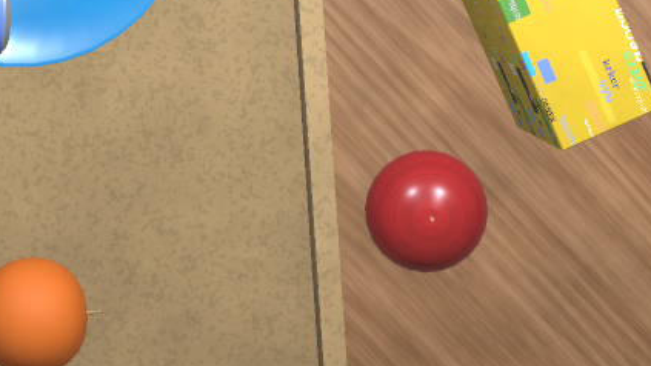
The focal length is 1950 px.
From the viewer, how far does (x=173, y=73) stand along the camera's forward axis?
1.32 meters

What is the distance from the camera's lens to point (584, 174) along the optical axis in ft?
4.38

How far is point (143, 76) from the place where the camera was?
51.79 inches

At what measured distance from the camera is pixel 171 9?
1.31 meters

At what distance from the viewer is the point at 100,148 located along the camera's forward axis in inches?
51.94

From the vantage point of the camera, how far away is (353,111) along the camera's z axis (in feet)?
4.35

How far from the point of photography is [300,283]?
1.33 m

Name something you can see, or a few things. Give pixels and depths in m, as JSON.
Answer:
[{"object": "box", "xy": [542, 3], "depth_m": 1.117}]
